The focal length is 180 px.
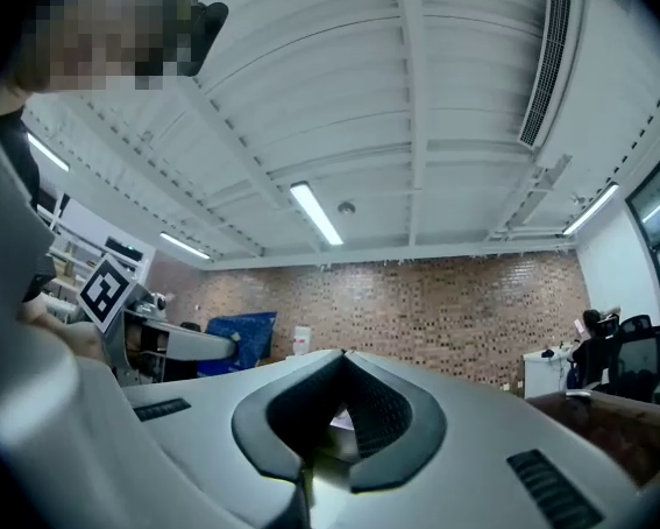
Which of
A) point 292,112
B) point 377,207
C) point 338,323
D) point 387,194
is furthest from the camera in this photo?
point 338,323

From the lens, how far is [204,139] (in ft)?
5.829

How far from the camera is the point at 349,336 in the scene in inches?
128.53

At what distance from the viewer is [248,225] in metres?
3.750

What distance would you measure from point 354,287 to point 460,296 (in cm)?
212.2

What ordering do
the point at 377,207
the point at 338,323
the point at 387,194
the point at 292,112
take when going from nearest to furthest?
the point at 292,112 < the point at 387,194 < the point at 377,207 < the point at 338,323

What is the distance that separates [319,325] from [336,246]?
72.67 inches

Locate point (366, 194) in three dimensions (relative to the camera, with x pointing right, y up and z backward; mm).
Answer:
(557, 1107, -2611)

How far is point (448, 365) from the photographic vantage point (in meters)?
2.452

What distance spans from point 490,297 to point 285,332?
4326mm

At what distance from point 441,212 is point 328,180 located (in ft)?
6.752

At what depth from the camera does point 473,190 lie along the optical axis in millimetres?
2146

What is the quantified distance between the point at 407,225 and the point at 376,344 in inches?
93.48

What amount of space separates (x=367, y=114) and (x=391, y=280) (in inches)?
111.53

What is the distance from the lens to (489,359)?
221.2 centimetres

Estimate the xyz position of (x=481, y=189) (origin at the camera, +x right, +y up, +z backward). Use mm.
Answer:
(2323, 1180, -2075)

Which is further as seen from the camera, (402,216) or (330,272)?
(330,272)

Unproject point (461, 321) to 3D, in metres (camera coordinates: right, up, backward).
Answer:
(2.396, -1.033, -2.654)

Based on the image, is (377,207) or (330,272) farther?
(330,272)

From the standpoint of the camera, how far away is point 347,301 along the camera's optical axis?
140.04 inches

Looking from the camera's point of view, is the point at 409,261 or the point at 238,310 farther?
the point at 238,310

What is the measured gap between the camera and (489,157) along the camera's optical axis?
1.571 metres

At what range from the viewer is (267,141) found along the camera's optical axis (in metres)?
1.876
